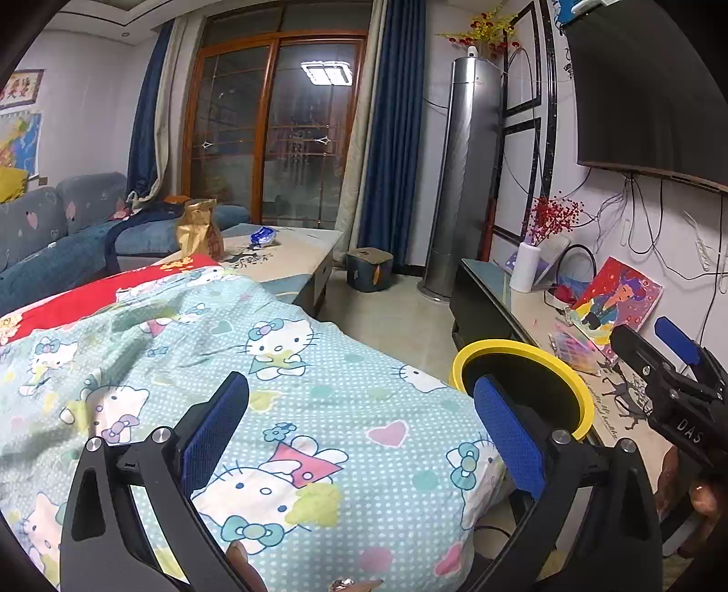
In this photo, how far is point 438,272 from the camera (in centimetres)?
191.6

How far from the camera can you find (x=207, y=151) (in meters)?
2.12

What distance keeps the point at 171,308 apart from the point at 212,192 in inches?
100.14

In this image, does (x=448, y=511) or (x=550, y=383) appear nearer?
(x=448, y=511)

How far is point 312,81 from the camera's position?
1896 millimetres

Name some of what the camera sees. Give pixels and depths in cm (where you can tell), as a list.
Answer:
- blue sofa (55,237)
- crumpled gold-brown bag (198,228): 89.9 cm
- cat-print blanket (319,364): 30.9 cm
- blue wrapper (263,237): 123.9 cm

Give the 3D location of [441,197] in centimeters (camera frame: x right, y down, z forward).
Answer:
(53.9, -69.2, 176.7)

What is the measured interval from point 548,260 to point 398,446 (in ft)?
3.99

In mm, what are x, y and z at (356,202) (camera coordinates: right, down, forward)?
(-38, -730, 2020)

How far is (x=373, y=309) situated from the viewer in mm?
1723

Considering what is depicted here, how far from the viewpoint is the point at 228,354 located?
11.59 inches

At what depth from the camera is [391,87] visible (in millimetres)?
1613

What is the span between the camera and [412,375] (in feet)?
1.03

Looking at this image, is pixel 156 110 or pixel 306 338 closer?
pixel 306 338

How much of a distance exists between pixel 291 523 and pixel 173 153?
297.1cm

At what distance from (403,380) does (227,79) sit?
294.1cm

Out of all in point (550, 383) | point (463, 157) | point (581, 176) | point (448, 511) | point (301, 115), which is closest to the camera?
point (448, 511)

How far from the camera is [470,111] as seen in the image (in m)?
1.43
